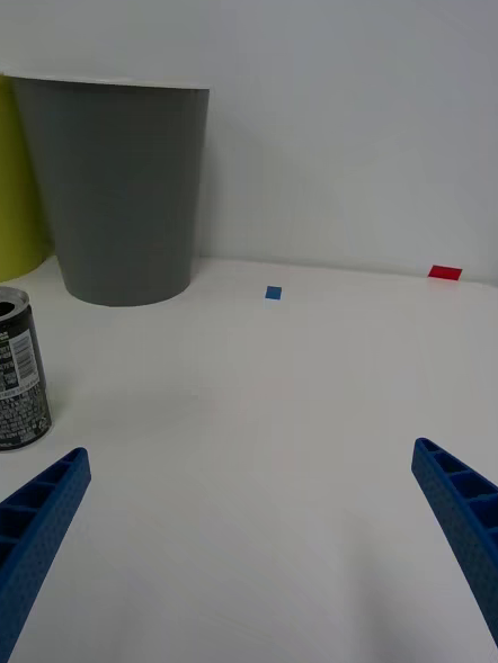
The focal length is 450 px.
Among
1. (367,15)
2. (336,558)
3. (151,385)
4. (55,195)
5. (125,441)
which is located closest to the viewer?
(336,558)

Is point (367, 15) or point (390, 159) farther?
point (390, 159)

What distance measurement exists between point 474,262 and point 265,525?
534 millimetres

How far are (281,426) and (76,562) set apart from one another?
170 millimetres

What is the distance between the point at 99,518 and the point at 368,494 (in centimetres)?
17.3

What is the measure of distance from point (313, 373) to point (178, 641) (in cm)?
25.2

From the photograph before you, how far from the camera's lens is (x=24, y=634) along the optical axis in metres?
0.208

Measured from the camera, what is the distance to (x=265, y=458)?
1.042ft

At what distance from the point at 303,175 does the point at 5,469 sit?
489 millimetres

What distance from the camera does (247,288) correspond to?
575 millimetres

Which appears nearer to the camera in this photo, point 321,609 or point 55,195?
point 321,609

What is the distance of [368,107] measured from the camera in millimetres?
545

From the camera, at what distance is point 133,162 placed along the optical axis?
0.425m

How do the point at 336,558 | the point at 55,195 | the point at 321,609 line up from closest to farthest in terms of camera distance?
the point at 321,609
the point at 336,558
the point at 55,195

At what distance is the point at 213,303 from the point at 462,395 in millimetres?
285

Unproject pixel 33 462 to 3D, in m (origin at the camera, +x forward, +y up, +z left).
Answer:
(0.300, -0.089, 0.147)

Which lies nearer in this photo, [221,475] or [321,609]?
[321,609]

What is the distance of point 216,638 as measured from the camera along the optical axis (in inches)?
8.34

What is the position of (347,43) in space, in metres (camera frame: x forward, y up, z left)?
(0.511, 0.338, -0.115)

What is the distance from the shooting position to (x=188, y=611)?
0.728 ft

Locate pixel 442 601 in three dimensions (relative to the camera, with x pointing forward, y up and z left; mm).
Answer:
(235, -145, -103)

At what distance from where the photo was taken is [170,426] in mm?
341

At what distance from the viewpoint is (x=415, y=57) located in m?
0.514
